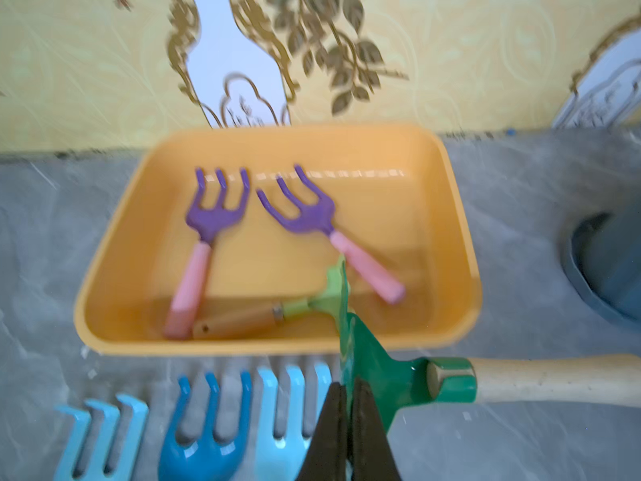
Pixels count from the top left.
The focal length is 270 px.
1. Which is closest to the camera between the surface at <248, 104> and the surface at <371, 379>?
surface at <371, 379>
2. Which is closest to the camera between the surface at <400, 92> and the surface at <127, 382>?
surface at <127, 382>
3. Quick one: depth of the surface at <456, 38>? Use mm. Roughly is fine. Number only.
329
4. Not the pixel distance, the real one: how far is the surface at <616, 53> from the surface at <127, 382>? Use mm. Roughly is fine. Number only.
676
